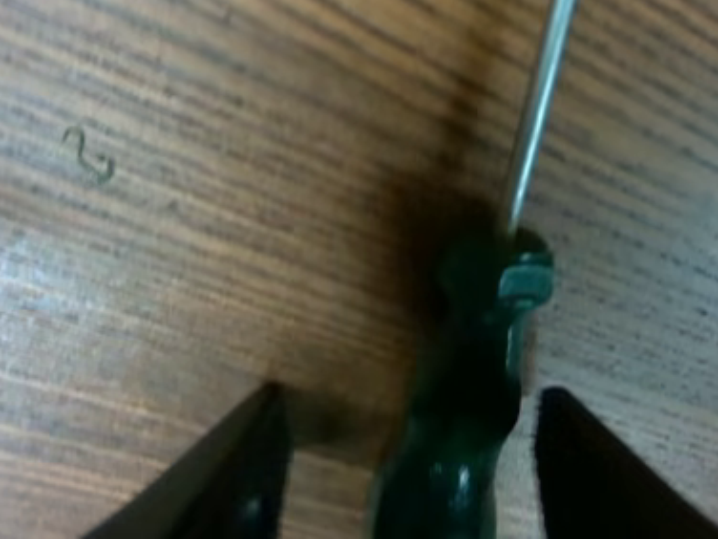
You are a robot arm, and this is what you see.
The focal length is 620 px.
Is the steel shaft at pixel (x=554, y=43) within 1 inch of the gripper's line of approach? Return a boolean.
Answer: false
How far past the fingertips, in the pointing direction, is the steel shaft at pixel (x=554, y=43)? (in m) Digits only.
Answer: 0.01
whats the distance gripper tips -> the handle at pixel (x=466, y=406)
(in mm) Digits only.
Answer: 15
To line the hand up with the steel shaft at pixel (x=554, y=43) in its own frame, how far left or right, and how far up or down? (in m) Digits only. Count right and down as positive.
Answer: 0.02, -0.05
